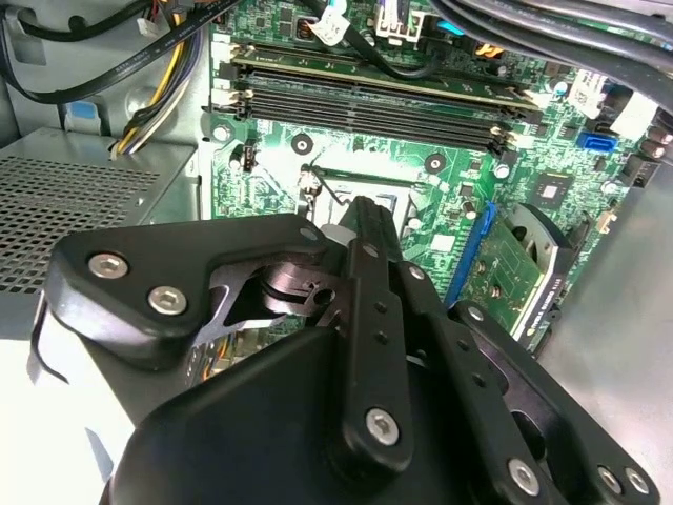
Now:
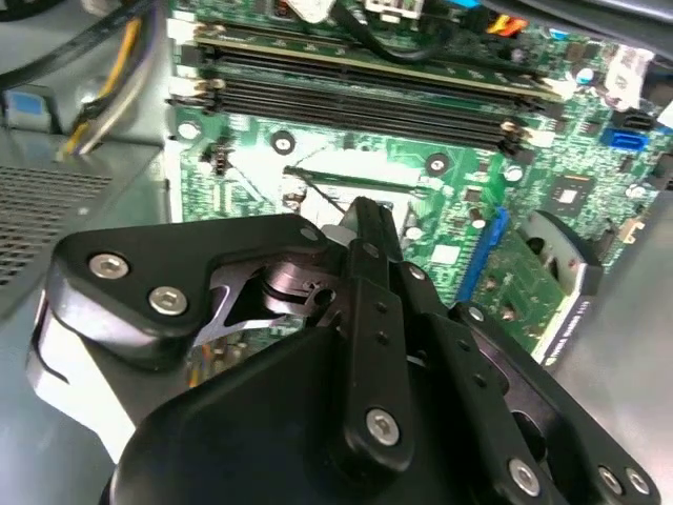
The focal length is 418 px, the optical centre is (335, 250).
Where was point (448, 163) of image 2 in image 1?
[445, 162]
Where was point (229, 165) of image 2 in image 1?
[256, 163]
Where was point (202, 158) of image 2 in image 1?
[232, 157]
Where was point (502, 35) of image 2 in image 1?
[488, 56]
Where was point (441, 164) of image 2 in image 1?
[438, 163]
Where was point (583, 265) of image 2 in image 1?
[555, 248]
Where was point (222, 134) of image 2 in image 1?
[250, 136]
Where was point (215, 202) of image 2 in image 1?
[241, 195]
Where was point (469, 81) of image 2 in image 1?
[460, 94]
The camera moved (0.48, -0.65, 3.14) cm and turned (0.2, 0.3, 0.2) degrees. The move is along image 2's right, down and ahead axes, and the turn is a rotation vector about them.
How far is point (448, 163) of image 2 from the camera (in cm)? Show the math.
Same point in image 1: (445, 162)
Lens distortion: small
Corrected for the turn = (445, 162) rotated by (-0.2, -0.3, -0.2) degrees = (442, 163)
Disparity in x = 442 - 448 = -6 px, too small to triangulate
Depth ≈ 20.2 cm
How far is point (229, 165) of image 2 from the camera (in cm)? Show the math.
Same point in image 1: (256, 163)
Lens distortion: small
Corrected for the turn = (256, 163) rotated by (-0.2, -0.3, -0.2) degrees = (253, 165)
Disparity in x = 253 - 229 = 24 px
Pixels from centre = 253 - 335 = -82 px
Depth = (focal length × move right - pixels from centre × move ahead) / disparity = (418 × 0.48 - (-82) × 3.14) / 24 = (200.64 - (-257.48)) / 24 = 458.12 / 24 = 19.1 cm
